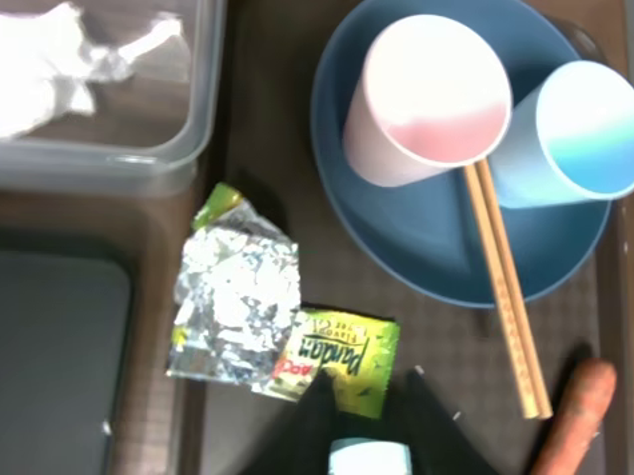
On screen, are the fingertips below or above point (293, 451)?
above
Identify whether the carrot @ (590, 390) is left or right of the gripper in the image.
right
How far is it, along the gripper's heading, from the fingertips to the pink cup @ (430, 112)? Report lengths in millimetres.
176 millimetres
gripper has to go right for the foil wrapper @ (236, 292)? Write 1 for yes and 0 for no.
0
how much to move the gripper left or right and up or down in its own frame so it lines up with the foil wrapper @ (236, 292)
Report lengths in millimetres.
65 millimetres left, then 53 millimetres down
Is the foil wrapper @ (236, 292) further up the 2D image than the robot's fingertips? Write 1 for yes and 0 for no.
1
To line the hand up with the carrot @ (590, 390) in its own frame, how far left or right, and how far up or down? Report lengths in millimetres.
149 millimetres right, then 143 millimetres down
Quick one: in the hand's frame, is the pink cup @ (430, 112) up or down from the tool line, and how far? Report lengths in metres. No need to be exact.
0.03 metres up
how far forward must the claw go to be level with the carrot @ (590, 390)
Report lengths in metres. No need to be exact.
0.14 metres
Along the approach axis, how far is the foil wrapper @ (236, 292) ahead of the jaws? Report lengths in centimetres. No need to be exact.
12 centimetres
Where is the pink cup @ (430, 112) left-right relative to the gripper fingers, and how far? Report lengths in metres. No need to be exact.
0.04 metres right
